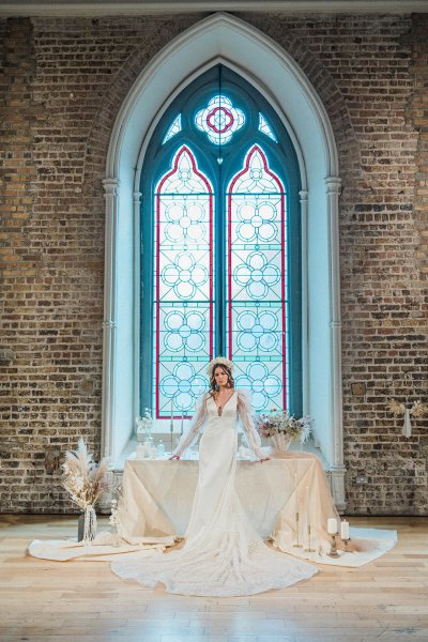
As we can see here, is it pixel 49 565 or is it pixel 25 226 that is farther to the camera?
pixel 25 226

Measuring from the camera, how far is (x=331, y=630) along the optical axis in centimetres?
399

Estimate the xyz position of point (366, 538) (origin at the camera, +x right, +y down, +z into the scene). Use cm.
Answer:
(126, 181, 598)

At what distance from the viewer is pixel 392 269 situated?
7.20 meters

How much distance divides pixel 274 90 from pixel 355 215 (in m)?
1.82

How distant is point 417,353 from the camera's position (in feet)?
23.4

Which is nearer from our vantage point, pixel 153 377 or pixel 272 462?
pixel 272 462

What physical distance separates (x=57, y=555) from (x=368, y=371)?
3414 millimetres

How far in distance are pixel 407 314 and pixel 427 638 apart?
3.82m

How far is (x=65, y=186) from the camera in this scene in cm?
733

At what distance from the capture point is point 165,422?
775 centimetres

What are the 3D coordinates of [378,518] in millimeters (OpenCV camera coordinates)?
(1572, 1890, 6902)

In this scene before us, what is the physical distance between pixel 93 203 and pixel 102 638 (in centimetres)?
453

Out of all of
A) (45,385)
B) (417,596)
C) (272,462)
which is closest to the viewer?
(417,596)

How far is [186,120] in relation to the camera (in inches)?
320

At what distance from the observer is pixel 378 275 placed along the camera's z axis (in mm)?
7199

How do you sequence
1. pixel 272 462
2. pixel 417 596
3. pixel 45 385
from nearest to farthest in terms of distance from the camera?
pixel 417 596 < pixel 272 462 < pixel 45 385

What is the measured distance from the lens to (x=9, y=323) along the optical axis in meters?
7.22

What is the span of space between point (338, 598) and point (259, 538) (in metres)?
1.20

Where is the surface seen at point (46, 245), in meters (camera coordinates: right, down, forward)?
(-1.69, -0.76, 7.27)

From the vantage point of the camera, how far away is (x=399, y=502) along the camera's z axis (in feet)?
23.0

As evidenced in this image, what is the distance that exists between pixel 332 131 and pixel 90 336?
3194 millimetres

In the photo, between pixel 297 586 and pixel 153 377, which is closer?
pixel 297 586
